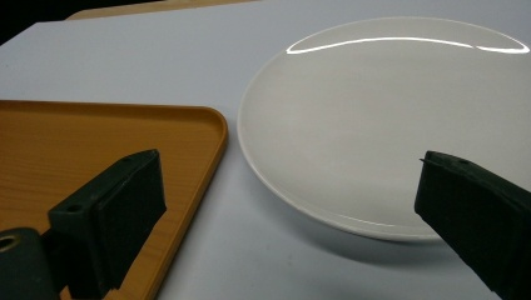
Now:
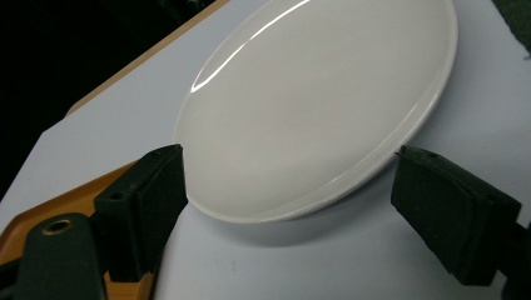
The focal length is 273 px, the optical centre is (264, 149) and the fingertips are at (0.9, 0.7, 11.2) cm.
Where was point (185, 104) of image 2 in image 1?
[272, 61]
